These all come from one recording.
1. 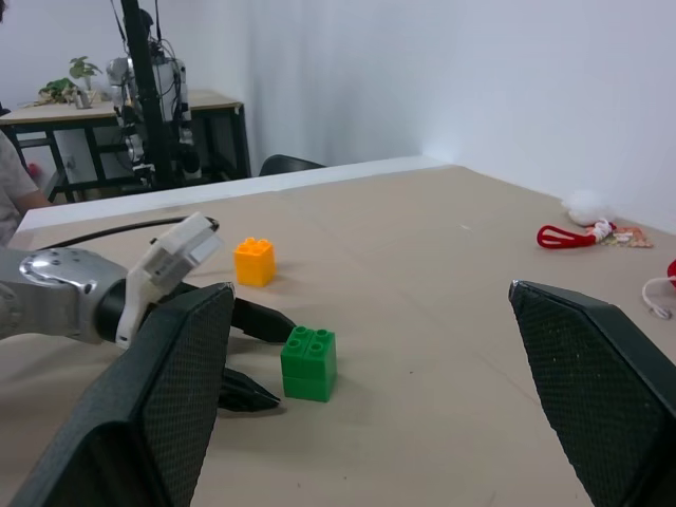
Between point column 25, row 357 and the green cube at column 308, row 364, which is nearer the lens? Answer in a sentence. Pretty sure it's the green cube at column 308, row 364.
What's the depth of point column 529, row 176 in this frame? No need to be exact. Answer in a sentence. Point column 529, row 176 sits about 685 millimeters away.
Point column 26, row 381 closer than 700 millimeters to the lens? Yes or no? Yes
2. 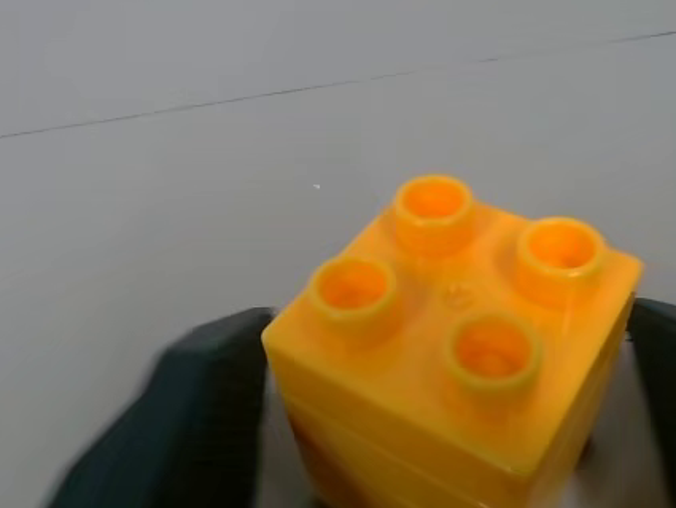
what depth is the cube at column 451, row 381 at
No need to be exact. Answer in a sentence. Its depth is about 66 millimeters.
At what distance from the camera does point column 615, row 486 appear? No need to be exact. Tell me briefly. About 89 millimeters.
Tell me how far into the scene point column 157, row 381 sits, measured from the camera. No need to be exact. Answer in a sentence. That's 77 millimeters.
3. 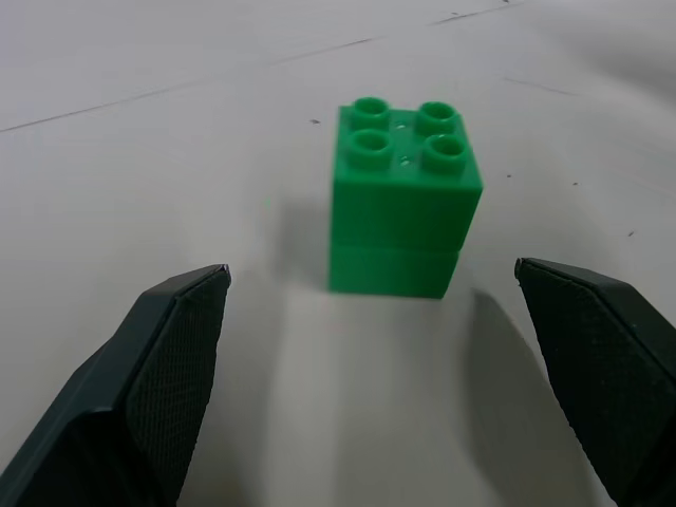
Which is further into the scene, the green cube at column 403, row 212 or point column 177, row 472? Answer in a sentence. The green cube at column 403, row 212, it's more distant.
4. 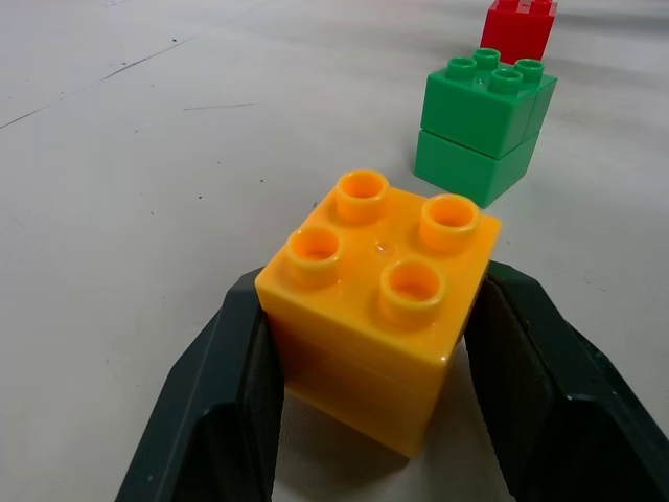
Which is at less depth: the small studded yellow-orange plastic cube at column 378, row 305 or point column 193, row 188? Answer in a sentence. The small studded yellow-orange plastic cube at column 378, row 305 is in front.
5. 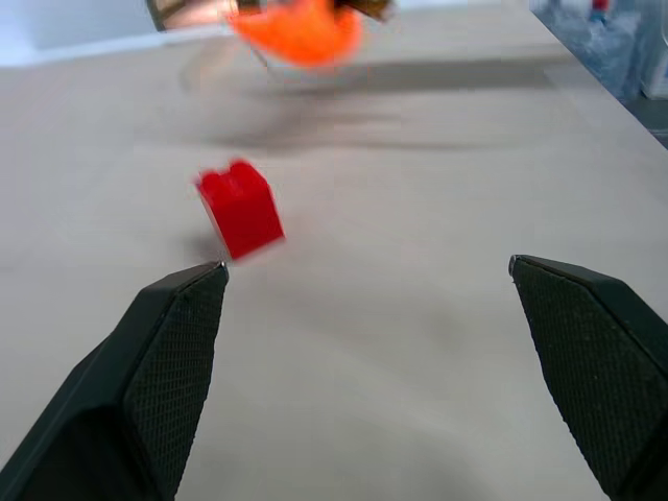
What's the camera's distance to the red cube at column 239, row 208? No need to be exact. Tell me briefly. Roughly 202 millimeters from the viewpoint.
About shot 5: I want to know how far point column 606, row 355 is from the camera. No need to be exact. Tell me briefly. About 67 millimeters from the camera.
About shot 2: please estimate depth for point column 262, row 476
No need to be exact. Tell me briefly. 96 millimeters from the camera.
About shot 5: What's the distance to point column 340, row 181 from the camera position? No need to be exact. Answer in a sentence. I'd estimate 261 millimeters.
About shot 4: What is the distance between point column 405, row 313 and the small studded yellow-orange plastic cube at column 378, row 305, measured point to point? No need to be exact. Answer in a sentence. The distance is about 6 millimeters.
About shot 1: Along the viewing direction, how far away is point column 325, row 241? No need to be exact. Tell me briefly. Maybe 521 millimeters.
